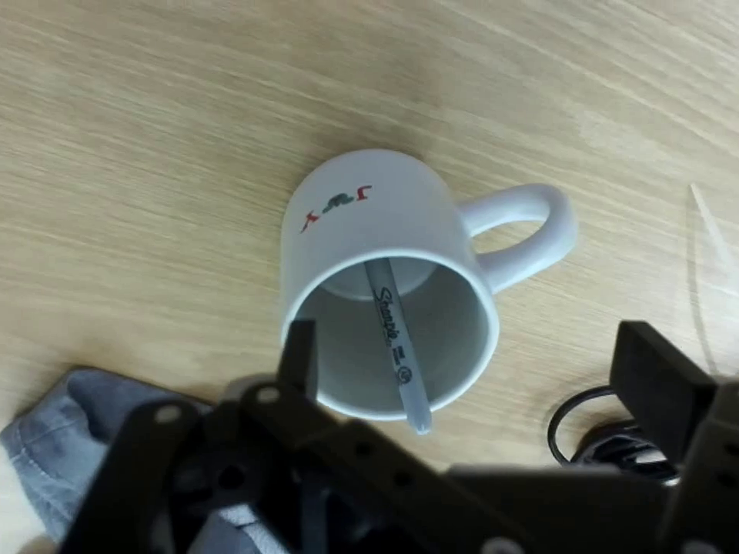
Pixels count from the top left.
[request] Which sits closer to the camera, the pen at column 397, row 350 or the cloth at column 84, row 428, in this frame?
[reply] the pen
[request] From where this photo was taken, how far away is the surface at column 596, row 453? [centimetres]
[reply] 41 centimetres
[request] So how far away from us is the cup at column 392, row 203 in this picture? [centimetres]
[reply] 24 centimetres
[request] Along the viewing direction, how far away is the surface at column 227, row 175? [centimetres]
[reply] 30 centimetres
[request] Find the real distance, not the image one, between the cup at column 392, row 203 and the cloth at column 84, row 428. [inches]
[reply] 9 inches
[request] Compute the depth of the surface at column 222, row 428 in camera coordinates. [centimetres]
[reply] 11 centimetres
